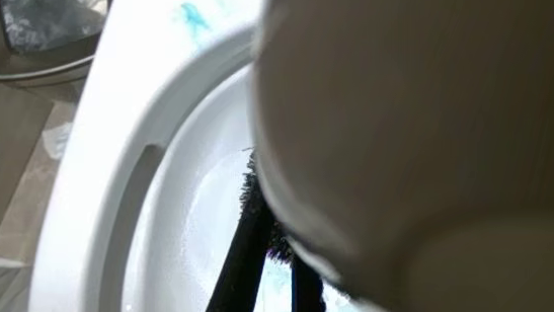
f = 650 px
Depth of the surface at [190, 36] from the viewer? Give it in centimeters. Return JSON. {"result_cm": 46.2}
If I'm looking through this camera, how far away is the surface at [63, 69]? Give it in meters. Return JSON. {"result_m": 0.633}
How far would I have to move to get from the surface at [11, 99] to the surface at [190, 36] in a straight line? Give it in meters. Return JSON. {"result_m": 0.511}
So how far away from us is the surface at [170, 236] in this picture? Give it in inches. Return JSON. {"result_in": 21.5}
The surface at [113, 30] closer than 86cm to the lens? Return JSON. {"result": true}
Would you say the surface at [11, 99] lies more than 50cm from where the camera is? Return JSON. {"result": true}
